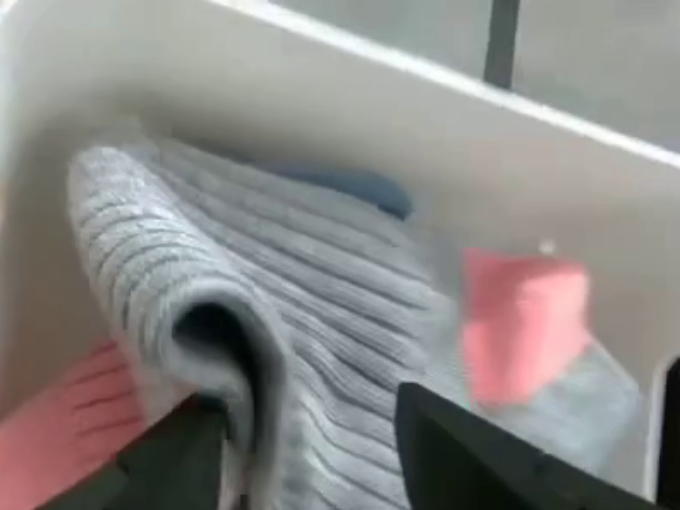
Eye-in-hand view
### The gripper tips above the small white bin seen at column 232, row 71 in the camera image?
No.

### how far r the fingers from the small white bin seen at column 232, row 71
From the fingertips, the distance to the small white bin seen at column 232, row 71 comes to 7.4 centimeters.

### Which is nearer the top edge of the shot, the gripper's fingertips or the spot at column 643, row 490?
The gripper's fingertips are nearer the top of the shot than the spot at column 643, row 490.

